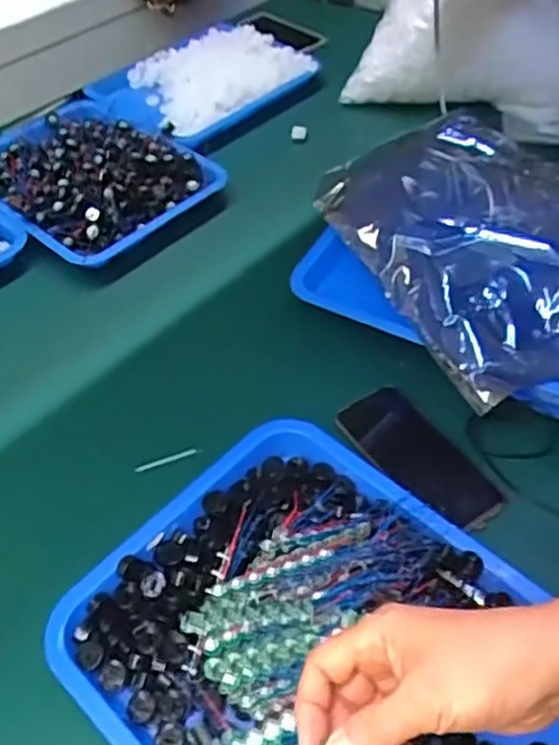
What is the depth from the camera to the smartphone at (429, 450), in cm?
67.1
